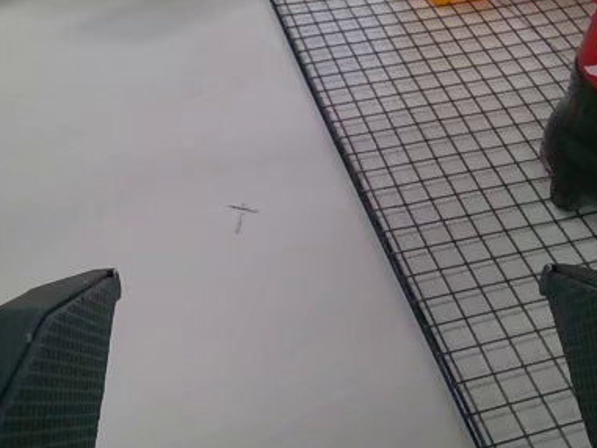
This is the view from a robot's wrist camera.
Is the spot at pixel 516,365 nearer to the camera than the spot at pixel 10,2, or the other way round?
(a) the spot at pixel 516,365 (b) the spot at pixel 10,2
(a)

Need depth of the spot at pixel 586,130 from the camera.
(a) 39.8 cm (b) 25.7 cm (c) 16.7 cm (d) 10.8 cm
(b)

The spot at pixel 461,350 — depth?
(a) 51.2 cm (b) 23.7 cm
(b)

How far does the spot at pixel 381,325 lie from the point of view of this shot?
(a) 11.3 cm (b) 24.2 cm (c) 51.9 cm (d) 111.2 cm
(b)

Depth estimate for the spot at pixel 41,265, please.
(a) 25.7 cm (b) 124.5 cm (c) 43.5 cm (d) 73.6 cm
(a)

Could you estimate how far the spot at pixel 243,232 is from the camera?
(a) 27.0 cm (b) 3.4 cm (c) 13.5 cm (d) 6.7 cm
(a)

